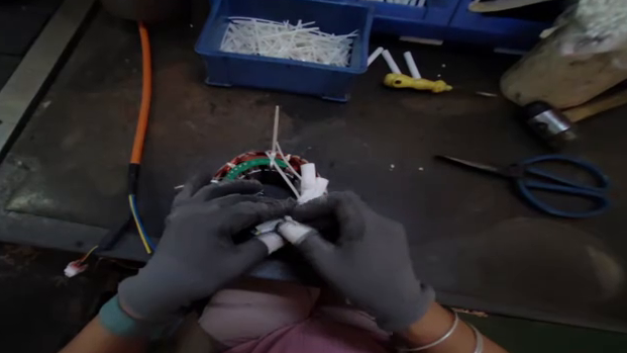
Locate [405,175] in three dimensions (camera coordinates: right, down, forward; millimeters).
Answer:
(107, 1, 403)

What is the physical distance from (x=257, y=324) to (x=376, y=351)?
0.150 meters

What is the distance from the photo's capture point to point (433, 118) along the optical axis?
44.9 cm

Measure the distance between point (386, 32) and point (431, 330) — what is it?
0.500m

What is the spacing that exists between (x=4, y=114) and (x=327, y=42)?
42.6 cm

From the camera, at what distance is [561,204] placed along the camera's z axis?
411 mm

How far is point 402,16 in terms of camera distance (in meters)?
0.460

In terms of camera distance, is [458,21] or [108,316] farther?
[458,21]

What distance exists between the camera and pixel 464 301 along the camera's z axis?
0.328 metres

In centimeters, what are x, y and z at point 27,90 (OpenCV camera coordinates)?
(-35.8, -14.3, 37.9)

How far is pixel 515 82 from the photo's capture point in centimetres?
47.5

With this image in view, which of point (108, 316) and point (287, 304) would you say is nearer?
point (108, 316)

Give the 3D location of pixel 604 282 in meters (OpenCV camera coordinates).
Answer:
(0.315, 0.156, 0.370)

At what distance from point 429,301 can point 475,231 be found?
166mm

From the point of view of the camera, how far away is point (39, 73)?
0.392 metres

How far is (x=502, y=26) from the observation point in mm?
495

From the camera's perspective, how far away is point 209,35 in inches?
15.52

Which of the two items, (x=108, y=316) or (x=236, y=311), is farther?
(x=236, y=311)

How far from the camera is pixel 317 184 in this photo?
0.304 meters

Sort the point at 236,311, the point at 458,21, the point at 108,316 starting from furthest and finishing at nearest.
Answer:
the point at 458,21 → the point at 236,311 → the point at 108,316

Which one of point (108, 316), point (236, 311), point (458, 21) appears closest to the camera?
point (108, 316)

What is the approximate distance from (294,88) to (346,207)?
258mm

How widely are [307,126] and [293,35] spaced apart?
157 millimetres
